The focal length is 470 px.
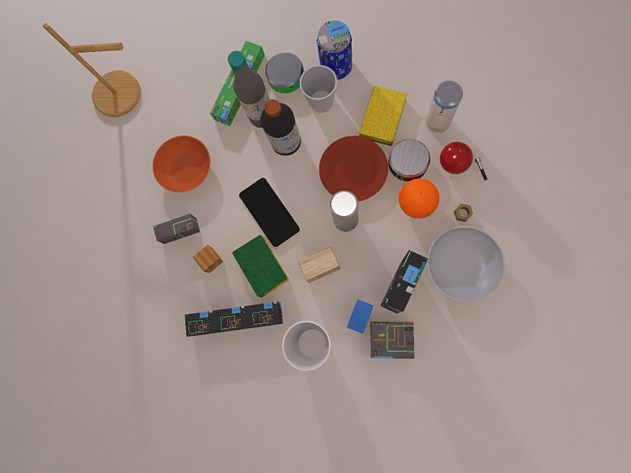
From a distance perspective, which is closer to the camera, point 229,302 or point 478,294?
point 478,294

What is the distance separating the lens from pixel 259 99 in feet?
3.087

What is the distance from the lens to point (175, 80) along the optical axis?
1098mm

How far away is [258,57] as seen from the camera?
3.478 ft

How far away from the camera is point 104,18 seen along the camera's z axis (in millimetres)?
1147

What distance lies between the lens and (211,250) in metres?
0.976

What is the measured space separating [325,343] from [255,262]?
218mm

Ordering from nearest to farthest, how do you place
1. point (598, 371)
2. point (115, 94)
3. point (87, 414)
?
point (598, 371)
point (87, 414)
point (115, 94)

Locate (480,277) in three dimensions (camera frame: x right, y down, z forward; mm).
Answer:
(332, 83, 947)

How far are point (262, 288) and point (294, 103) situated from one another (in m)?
0.422

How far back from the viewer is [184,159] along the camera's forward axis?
1054 mm

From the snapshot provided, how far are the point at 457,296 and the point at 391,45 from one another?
577 mm

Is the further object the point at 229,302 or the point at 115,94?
the point at 115,94

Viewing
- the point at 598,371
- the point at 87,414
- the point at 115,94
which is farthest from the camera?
the point at 115,94

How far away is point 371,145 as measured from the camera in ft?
3.304

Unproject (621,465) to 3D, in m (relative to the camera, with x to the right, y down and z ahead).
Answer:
(0.562, 0.421, 0.867)

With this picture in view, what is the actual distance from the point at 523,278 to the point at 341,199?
1.328ft

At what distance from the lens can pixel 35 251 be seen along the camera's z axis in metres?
1.050

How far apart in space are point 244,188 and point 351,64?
360 millimetres

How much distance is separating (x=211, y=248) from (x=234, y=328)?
0.175 m

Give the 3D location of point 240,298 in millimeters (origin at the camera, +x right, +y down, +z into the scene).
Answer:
(-158, 130, 989)

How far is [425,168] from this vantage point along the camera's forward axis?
97.0 centimetres
